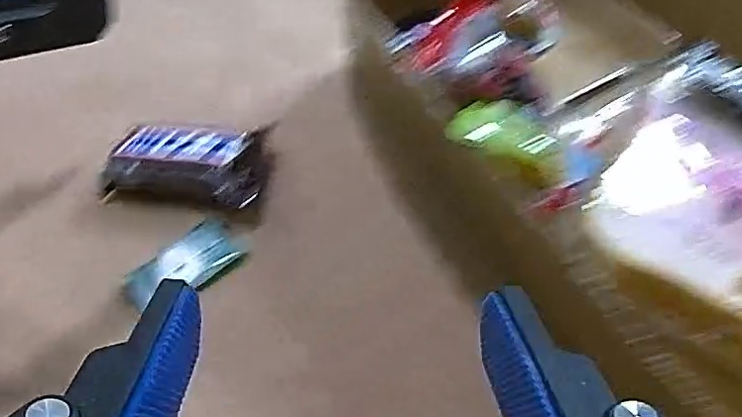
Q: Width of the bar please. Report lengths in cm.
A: 3.2
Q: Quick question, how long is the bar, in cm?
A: 6.9
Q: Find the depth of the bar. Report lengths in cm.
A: 24.5
